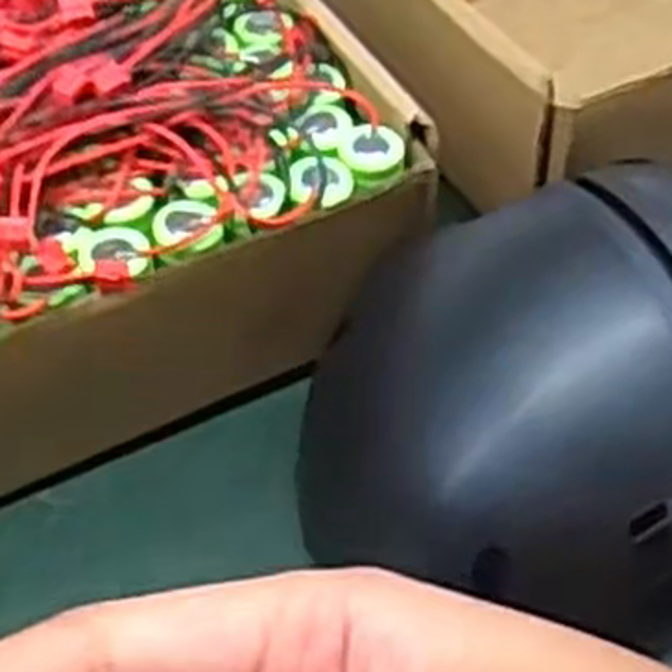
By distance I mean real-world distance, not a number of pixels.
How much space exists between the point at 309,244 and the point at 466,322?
0.04 meters

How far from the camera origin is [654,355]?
0.23m

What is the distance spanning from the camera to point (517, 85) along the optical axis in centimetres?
29.3

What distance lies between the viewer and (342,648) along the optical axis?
0.18 metres

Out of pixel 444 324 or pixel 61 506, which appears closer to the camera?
pixel 444 324

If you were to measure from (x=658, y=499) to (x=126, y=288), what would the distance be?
108mm

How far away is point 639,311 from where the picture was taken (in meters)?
0.23

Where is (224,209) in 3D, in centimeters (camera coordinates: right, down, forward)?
(-2.2, -2.5, 26.6)

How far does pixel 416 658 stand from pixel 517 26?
25.5 cm

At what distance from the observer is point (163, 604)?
7.26 inches

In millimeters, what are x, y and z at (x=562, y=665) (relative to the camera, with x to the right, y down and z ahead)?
(30, 43, 168)

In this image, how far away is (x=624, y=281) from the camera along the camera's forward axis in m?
0.24

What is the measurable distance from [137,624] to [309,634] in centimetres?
2.4

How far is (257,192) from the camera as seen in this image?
26.9cm

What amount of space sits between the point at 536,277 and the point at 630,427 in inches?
1.41

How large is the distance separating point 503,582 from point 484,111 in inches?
4.72

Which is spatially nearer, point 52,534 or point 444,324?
point 444,324

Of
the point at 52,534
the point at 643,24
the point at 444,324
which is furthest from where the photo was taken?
the point at 643,24

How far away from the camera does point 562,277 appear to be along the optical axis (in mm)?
246

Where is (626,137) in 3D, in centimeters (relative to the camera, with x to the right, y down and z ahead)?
(6.7, -4.5, 29.8)

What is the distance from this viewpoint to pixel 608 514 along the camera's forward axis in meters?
0.23

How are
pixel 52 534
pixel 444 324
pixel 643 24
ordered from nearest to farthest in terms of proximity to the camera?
1. pixel 444 324
2. pixel 52 534
3. pixel 643 24
